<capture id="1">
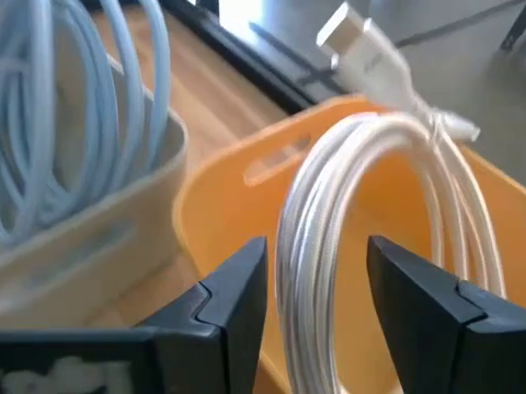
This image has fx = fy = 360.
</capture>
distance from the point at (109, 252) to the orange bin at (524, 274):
206 mm
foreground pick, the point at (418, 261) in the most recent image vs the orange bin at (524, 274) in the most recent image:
the point at (418, 261) in the most recent image
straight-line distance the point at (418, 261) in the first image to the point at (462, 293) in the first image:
18 mm
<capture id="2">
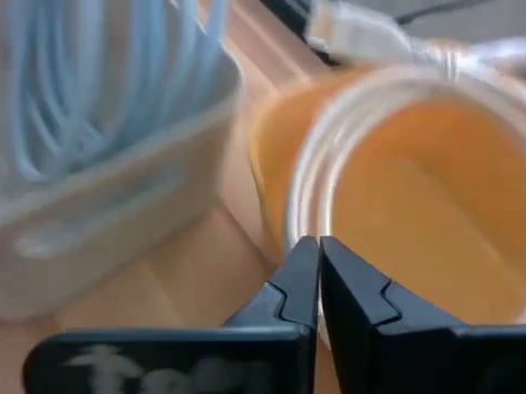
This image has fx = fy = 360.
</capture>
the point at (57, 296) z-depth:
160 mm
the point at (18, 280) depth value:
135 mm
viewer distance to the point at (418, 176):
220 mm
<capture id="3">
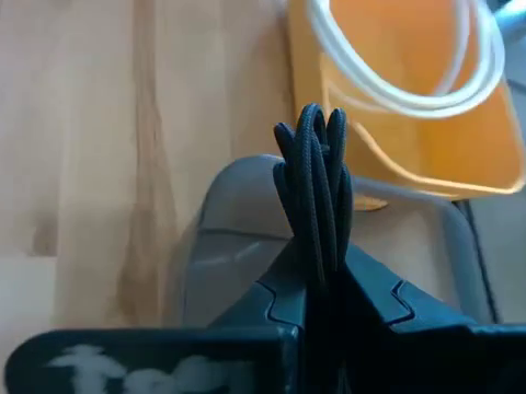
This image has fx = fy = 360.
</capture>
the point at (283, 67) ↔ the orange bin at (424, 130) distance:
130 mm
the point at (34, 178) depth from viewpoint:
175 mm
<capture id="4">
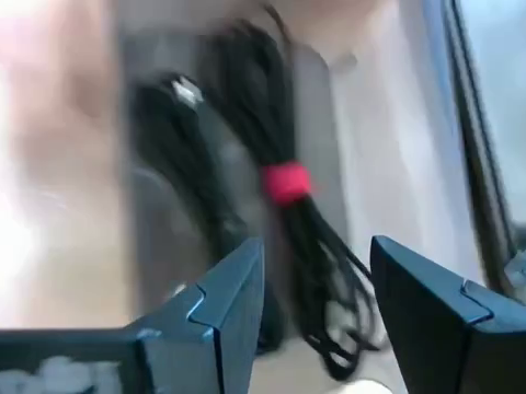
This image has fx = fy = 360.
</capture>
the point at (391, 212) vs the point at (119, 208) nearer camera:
the point at (119, 208)
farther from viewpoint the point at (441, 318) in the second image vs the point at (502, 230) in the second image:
the point at (502, 230) in the second image
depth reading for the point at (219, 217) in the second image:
204 mm
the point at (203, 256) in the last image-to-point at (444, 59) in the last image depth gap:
74 mm
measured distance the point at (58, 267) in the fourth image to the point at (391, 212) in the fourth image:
194 mm
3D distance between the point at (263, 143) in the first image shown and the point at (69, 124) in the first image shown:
152 mm
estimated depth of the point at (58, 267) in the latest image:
166 mm
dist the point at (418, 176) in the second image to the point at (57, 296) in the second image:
204 mm
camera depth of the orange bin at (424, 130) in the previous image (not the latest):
291 mm
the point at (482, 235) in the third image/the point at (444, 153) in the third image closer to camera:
the point at (444, 153) in the third image
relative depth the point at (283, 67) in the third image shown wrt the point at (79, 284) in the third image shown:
97 mm
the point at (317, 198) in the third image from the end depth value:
136 mm
